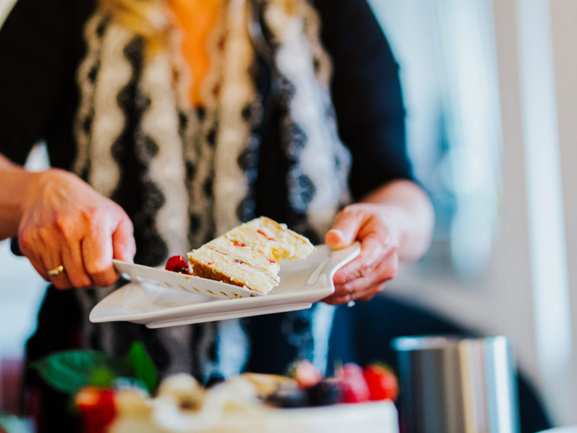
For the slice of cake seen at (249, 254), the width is 6.0cm.
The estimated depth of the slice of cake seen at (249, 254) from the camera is 55.5cm.
